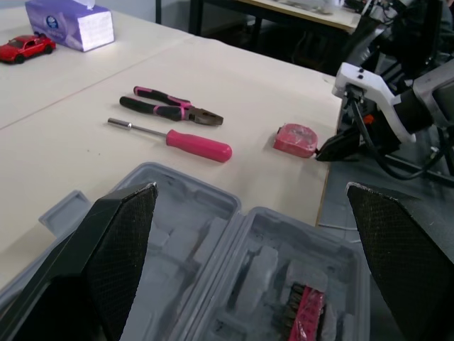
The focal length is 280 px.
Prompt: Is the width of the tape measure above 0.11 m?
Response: no

